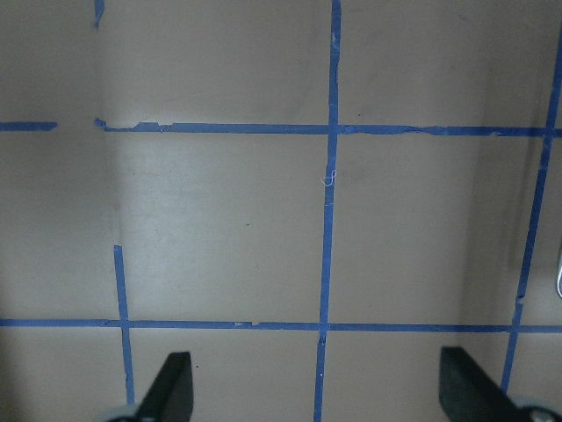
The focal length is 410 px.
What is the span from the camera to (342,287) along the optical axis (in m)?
0.49

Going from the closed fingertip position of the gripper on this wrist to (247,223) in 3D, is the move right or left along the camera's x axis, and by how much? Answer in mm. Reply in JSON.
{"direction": "left", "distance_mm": 53}

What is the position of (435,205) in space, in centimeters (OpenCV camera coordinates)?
(17.4, -0.7, 46.8)

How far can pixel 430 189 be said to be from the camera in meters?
0.46

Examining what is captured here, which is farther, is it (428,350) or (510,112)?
(428,350)

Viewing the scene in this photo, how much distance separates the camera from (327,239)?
47.9 cm

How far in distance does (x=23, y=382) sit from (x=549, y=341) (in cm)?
67.7

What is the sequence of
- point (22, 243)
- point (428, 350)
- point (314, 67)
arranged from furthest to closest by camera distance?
point (428, 350) > point (22, 243) > point (314, 67)

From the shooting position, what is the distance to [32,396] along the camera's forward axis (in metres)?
0.53

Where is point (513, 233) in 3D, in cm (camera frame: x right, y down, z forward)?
(26.9, 2.6, 47.6)

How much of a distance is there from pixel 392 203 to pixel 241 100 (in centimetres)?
20.5

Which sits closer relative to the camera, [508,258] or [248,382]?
[508,258]

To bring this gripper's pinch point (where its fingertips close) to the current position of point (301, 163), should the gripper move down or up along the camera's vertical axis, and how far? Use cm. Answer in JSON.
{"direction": "up", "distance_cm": 11.1}

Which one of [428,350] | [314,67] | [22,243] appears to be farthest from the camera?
[428,350]

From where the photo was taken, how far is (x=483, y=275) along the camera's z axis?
48.9 cm

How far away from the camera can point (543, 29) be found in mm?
421

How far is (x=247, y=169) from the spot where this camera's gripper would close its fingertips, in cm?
32.1

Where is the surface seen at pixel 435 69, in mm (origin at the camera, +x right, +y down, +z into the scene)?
(162, -149, 432)

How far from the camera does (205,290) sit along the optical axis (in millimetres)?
496

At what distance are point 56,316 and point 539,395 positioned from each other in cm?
62.6

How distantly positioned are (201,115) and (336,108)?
0.15 m

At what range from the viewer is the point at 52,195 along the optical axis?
467 millimetres

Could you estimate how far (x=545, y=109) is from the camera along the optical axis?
441 mm

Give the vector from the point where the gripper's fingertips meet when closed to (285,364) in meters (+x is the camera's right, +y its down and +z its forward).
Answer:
(-0.008, 0.138, 0.360)

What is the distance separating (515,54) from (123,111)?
0.42m

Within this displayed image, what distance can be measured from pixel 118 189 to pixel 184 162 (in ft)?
0.28

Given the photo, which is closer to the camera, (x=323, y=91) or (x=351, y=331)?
(x=323, y=91)
